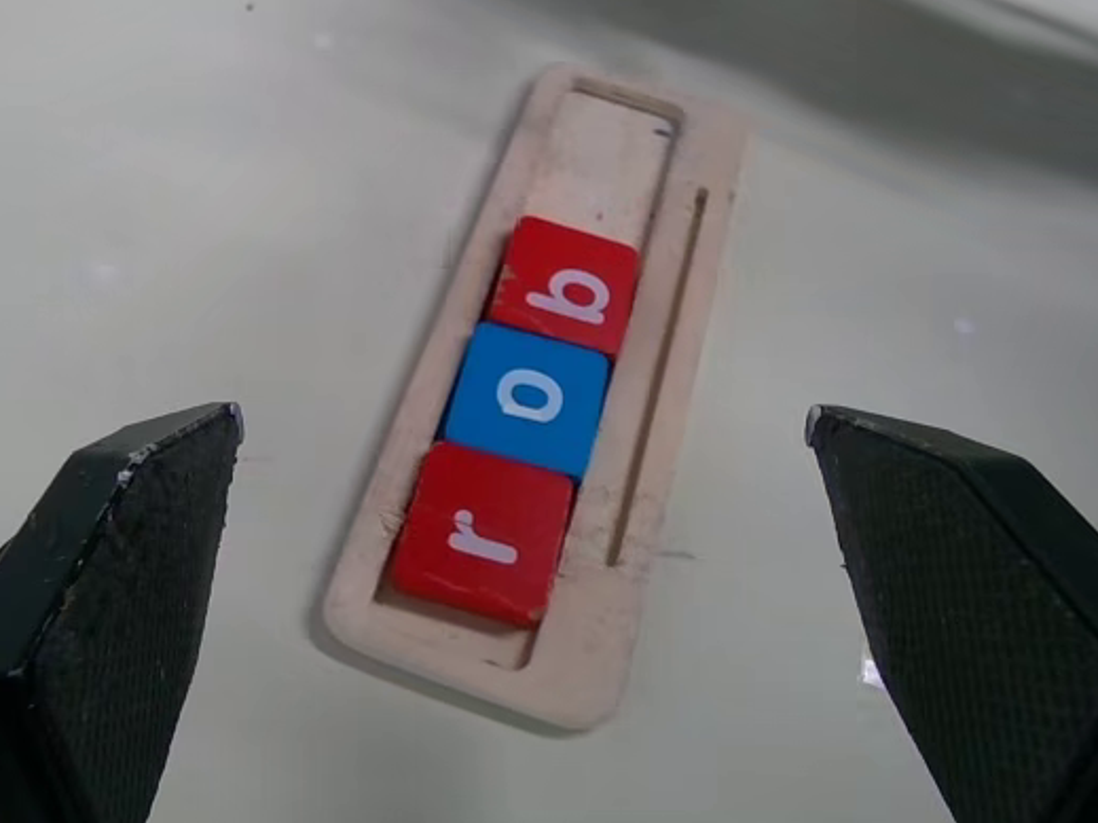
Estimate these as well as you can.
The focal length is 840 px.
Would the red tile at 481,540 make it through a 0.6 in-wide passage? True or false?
false

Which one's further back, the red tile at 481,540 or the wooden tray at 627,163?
the wooden tray

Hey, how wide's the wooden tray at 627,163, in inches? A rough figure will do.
approximately 2 in

